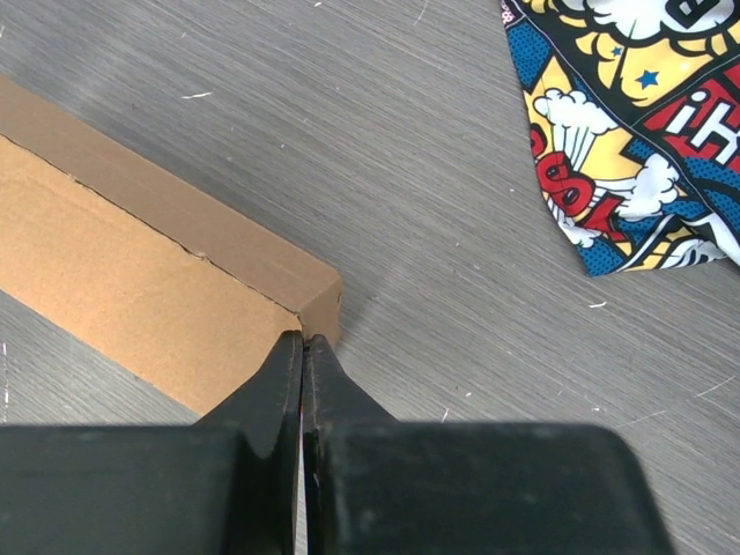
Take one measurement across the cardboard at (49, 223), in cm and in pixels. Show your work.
Physical span ≈ 7.4 cm
Edges: (9, 293), (101, 135)
Apparent span = √((101 - 9)² + (293 - 135)²) = 183 px
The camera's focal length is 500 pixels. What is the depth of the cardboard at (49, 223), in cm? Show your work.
Depth = focal length × physical span / apparent span = 500 × 7.4 / 183 = 20.2 cm
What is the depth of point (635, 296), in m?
0.35
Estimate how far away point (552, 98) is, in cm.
37.3
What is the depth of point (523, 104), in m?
0.38
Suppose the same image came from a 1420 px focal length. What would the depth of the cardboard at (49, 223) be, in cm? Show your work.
Depth = focal length × physical span / apparent span = 1420 × 7.4 / 183 = 57.4 cm
